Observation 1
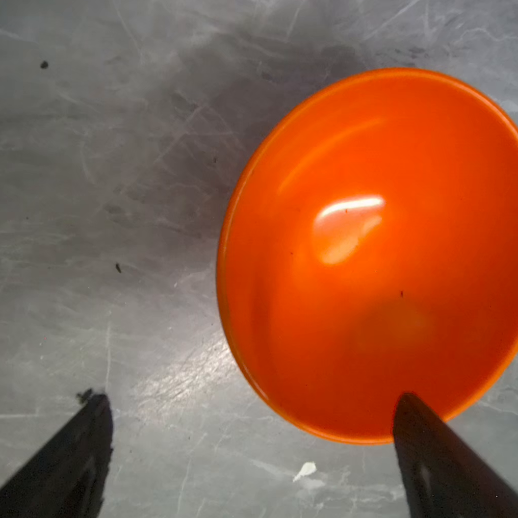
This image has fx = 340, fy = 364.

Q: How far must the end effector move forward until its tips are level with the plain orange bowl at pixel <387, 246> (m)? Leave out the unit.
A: 0.070
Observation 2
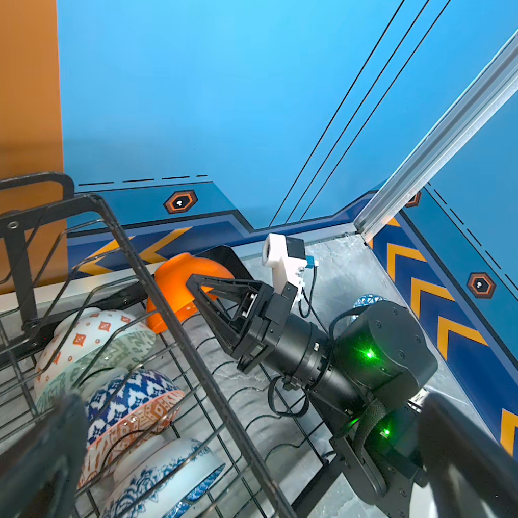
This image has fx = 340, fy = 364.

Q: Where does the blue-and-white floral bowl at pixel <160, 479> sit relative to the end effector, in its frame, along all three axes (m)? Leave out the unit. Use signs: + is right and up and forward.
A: (-0.072, -0.202, 0.093)
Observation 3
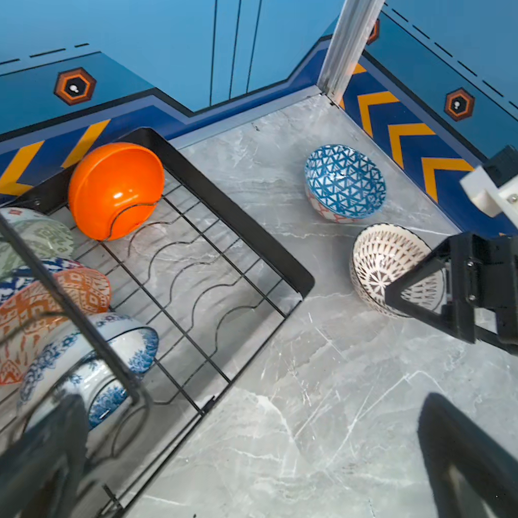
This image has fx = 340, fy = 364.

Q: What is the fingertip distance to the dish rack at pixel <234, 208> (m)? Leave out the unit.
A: 0.317
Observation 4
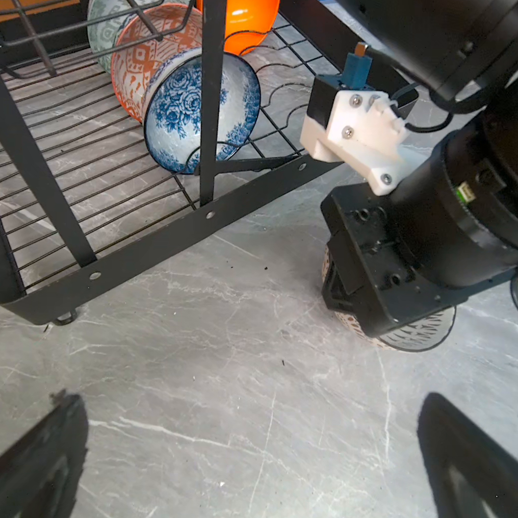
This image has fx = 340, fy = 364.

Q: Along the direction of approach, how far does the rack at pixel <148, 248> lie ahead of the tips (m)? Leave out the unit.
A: 0.168
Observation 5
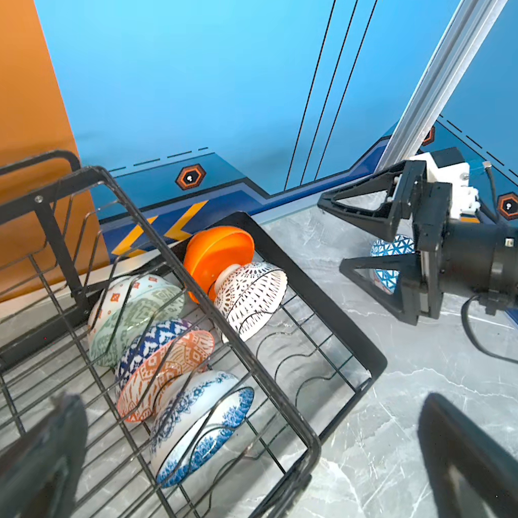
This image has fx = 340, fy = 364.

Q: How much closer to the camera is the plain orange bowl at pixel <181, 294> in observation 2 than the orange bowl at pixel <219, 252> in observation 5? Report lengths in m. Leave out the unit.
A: 0.074
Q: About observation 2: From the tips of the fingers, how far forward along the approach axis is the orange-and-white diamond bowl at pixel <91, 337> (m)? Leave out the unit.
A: 0.172
